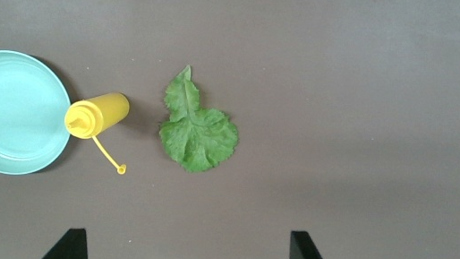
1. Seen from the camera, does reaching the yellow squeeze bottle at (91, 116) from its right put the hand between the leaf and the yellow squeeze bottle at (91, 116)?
yes
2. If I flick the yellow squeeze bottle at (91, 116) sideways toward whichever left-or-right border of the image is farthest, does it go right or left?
right
